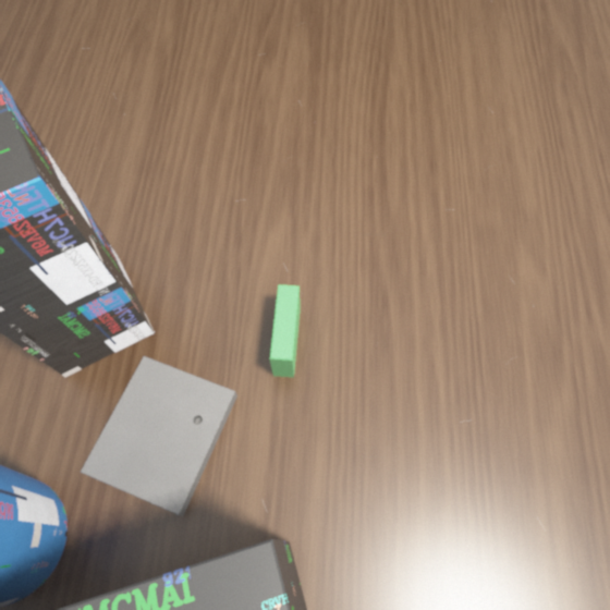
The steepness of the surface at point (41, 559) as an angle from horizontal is 86°.
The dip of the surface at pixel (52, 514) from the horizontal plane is 86°.
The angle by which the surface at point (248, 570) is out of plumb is 90°.
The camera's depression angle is 65°.
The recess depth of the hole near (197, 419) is 0.7 centimetres.
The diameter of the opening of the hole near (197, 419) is 0.6 centimetres.
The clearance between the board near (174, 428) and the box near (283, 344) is 3.0 centimetres.
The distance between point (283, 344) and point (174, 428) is 9.4 centimetres.
